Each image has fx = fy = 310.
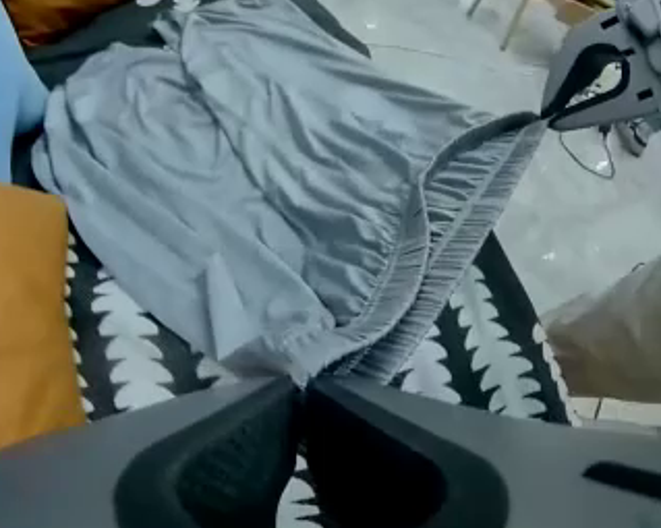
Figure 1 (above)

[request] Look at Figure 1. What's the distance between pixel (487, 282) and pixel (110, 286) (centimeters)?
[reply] 30.2
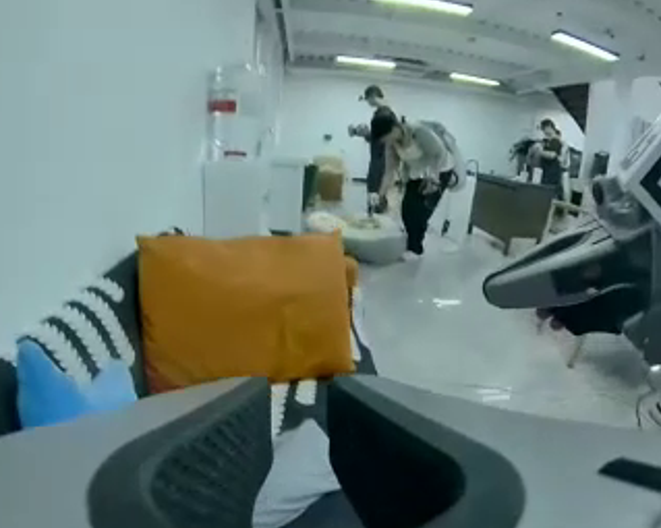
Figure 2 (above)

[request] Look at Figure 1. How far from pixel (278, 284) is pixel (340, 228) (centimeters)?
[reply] 6.4
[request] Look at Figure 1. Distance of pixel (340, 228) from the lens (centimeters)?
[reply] 23.8
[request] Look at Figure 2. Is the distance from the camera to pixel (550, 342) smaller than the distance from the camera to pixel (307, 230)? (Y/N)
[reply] Y
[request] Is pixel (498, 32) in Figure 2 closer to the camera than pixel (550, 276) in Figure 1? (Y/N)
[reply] N
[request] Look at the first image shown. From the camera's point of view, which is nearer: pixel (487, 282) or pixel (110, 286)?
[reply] pixel (110, 286)
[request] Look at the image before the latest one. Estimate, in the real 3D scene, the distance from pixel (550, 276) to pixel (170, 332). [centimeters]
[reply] 103.6
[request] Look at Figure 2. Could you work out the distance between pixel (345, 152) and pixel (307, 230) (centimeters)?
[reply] 250.4
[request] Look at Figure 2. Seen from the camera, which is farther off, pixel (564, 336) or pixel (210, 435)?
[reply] pixel (564, 336)
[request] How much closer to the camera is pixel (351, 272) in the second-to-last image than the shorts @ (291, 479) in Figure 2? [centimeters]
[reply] 32.6
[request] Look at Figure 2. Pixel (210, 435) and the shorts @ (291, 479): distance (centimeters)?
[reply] 60.2
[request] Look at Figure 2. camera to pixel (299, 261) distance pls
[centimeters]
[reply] 80.2
